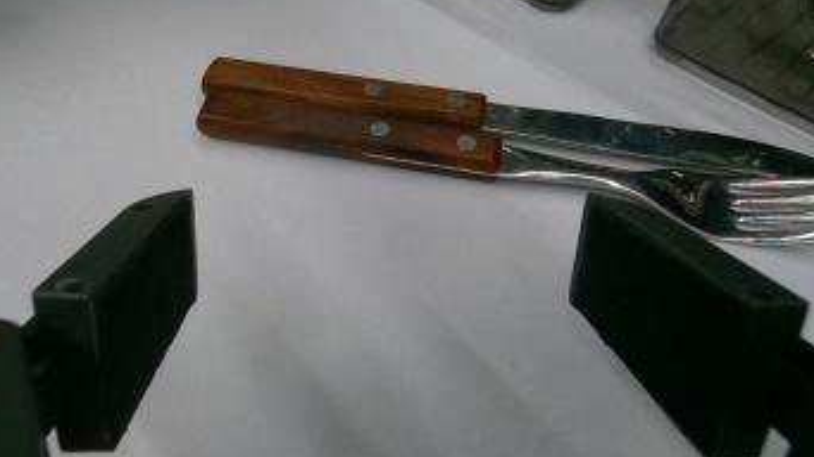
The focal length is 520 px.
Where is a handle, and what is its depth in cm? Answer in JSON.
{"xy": [415, 103], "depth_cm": 16.6}
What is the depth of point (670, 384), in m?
0.073
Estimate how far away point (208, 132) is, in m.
0.172
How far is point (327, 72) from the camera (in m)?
0.178
